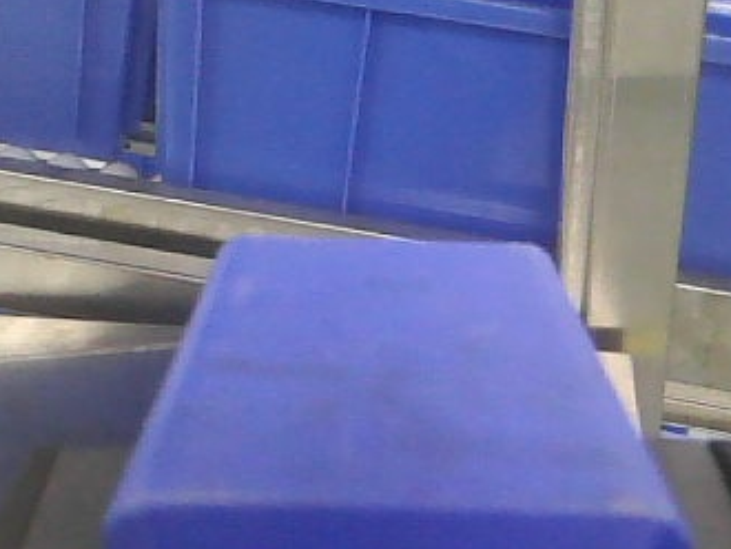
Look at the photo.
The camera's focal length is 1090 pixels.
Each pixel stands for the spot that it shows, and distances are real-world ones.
Could you work out the distance between the spot at pixel (83, 127) and the spot at pixel (512, 492)?

702 millimetres

So is the spot at pixel (83, 127) further from the camera than 300 millimetres, would you say?

yes

Which of the spot at pixel (694, 457) or the spot at pixel (512, 492) is the shorter distance from the camera?

the spot at pixel (512, 492)

Could you check if the spot at pixel (570, 441) is closer to the camera than 60 millimetres?

no

Estimate how far from the lens the spot at pixel (435, 346) is.

98 millimetres

Quick check: how far is the spot at pixel (56, 109) from the spot at pixel (694, 457)?

685 millimetres

What's the 3D distance the spot at pixel (570, 441) to the spot at pixel (568, 246)?

521 millimetres

Along the viewing direction, how far away is the spot at pixel (56, 109)?

736 millimetres

